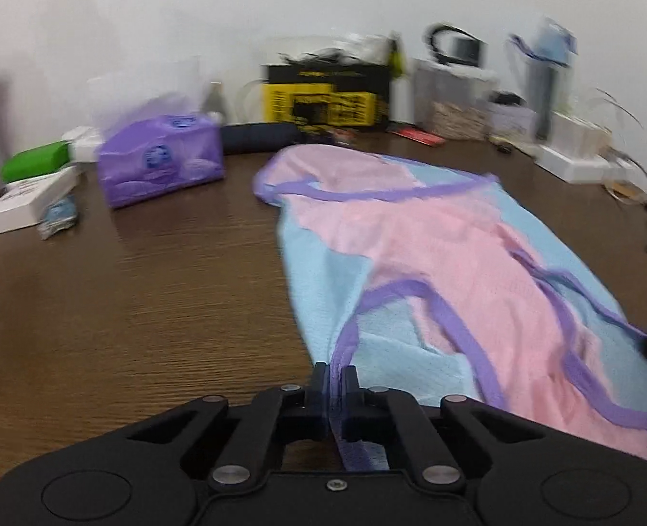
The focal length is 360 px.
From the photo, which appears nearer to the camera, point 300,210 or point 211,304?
point 211,304

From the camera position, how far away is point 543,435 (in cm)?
6.7

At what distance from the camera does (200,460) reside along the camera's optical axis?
0.229 feet

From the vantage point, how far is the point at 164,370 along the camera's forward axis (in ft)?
0.586

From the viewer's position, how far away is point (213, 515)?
0.047 metres

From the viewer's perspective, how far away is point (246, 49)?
501 mm

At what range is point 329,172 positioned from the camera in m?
0.375

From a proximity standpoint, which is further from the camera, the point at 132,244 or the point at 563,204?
the point at 563,204

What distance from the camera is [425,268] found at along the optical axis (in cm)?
23.2

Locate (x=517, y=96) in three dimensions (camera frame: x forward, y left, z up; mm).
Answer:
(535, -347, 310)

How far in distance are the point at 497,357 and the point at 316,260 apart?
0.133 m

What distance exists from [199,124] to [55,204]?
19.5 cm

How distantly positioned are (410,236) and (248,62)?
438mm

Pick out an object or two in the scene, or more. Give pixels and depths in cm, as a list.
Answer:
- garment (423, 238): 26.5 cm
- brown desk (112, 295): 23.0 cm

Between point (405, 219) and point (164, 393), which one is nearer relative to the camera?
point (164, 393)

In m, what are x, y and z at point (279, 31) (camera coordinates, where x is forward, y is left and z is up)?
(0.489, 0.074, 0.374)

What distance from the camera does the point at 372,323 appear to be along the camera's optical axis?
19.6 centimetres

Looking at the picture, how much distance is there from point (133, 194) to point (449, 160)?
15.23 inches
